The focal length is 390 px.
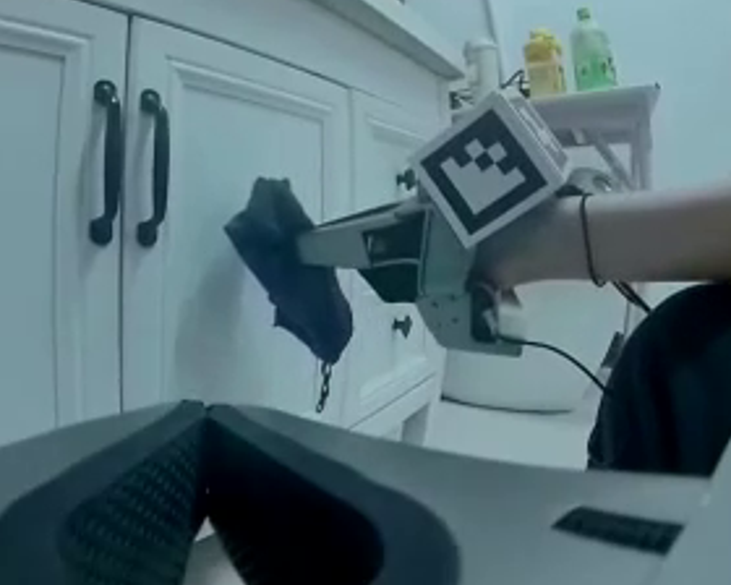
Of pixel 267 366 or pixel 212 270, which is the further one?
pixel 267 366

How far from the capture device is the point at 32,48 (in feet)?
0.569

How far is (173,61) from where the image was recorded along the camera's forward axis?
0.273 m

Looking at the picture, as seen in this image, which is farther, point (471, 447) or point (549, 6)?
point (549, 6)

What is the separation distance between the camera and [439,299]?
0.909 feet

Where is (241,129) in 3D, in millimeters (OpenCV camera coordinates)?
(-115, -160, 353)

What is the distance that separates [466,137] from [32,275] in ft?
1.008

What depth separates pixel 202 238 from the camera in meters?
0.337

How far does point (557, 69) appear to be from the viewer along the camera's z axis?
1.004 meters

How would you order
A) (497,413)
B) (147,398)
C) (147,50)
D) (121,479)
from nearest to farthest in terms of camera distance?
1. (121,479)
2. (147,50)
3. (147,398)
4. (497,413)

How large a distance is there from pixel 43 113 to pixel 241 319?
10.77 inches

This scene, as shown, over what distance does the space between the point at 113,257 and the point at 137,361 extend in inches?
3.83

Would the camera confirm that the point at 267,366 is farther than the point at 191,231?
Yes

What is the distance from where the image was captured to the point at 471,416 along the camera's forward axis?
1258mm

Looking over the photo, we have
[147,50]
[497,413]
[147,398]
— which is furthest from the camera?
[497,413]

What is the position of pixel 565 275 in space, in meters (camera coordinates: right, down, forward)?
(0.128, -0.007, 0.265)

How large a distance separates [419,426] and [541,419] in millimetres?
587

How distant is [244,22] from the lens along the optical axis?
12.96 inches

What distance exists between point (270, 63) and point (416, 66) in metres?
0.379

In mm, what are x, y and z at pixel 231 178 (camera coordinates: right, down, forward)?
(-124, -108, 352)

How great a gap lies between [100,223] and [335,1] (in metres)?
0.406

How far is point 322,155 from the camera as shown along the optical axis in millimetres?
462

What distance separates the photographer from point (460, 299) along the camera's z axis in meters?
0.272
